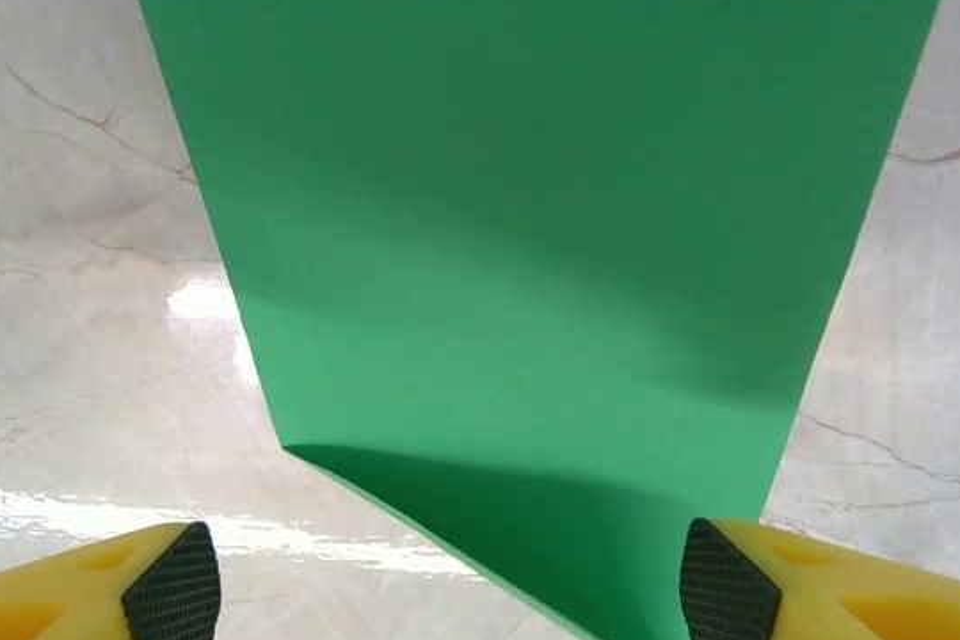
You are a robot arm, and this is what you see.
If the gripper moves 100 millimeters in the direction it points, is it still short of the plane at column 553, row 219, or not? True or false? False.
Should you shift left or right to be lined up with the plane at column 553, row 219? Should be right.
